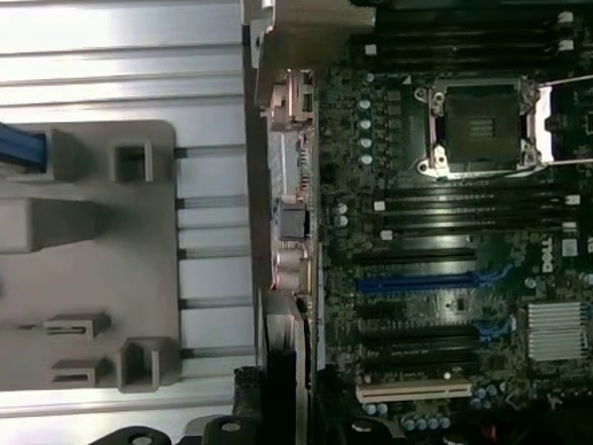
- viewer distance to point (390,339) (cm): 41.0
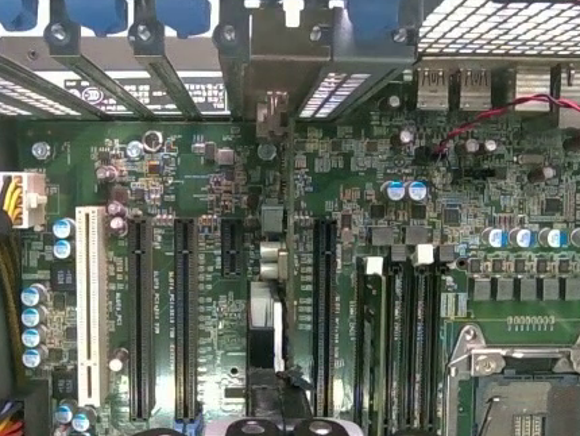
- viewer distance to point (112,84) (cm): 16.2
